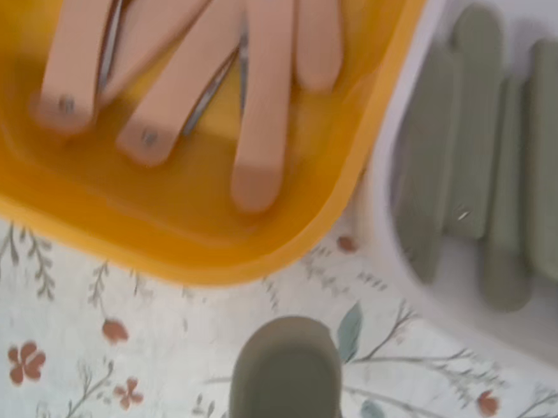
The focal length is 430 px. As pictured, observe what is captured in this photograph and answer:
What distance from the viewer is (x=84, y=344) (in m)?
0.186

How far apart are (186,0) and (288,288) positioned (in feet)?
0.408

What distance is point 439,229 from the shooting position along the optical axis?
0.193 meters

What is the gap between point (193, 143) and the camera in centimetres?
19.8

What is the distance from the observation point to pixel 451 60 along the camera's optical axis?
0.200m

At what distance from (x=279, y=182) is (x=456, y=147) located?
0.269 feet

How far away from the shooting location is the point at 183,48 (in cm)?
19.3

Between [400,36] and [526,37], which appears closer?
[400,36]

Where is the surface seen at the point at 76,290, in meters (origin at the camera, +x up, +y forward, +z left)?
(-0.035, 0.189, 0.090)

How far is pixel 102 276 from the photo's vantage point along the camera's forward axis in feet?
0.627

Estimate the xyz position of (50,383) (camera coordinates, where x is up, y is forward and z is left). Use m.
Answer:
(-0.072, 0.182, 0.101)

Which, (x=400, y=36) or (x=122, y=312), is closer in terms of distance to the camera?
(x=400, y=36)

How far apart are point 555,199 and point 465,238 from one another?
0.128 ft

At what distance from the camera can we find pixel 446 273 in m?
0.201

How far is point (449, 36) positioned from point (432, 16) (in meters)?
0.075

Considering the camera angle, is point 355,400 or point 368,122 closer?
point 368,122

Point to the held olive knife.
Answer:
(285, 413)

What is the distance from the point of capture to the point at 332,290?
197mm
